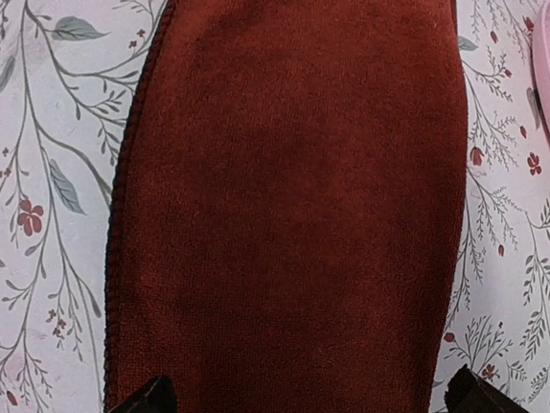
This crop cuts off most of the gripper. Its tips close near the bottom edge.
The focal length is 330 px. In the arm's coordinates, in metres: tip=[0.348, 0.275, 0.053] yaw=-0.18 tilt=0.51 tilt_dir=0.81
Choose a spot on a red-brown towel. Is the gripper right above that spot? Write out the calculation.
Red-brown towel: pixel (288, 198)
Spot straight below the gripper: (288, 356)
Error right in the image: about 0.003 m
Error up in the image: about 0.064 m
Image right, in the arm's axes = (cos(yaw), sin(yaw)) = (cos(-0.18), sin(-0.18)) = (0.984, -0.179)
Image up, in the arm's axes = (-sin(yaw), cos(yaw)) = (0.179, 0.984)
Move = error right * image right + error up * image up = 0.003 * (0.984, -0.179) + 0.064 * (0.179, 0.984) = (0.014, 0.062) m
New position = tip + move = (0.348, 0.275) + (0.014, 0.062) = (0.362, 0.337) m
Distance to move = sqrt(0.014^2 + 0.062^2) = 0.064 m
Lined up (within 0.02 m)? 0.064 >= 0.02, so no
